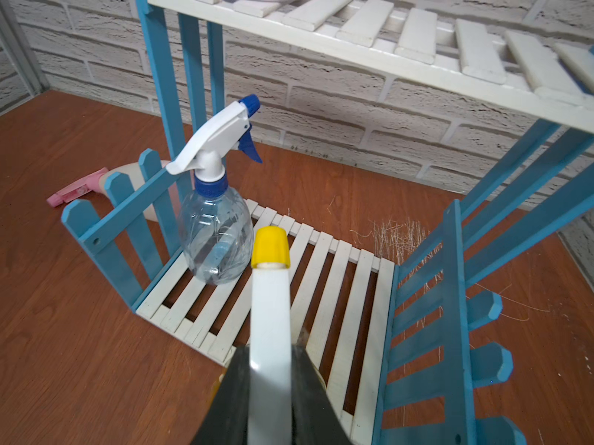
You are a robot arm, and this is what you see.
- How much distance separates the camera from the point at (23, 428)?
- 8.8 inches.
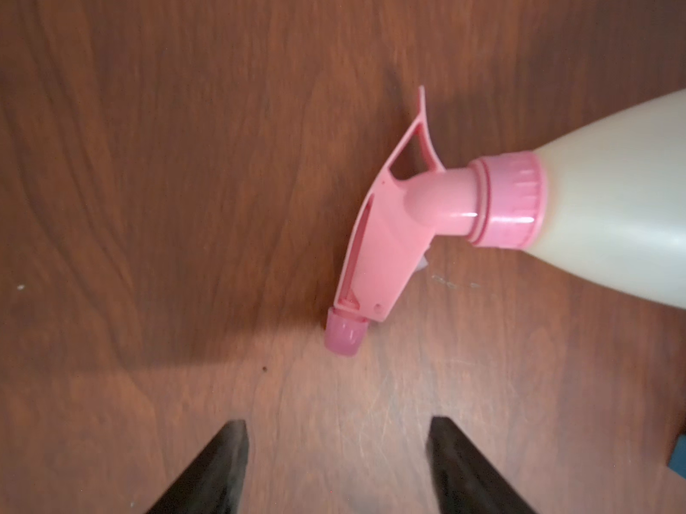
- How much distance separates the camera from the point at (36, 164)?
- 3.9 inches.
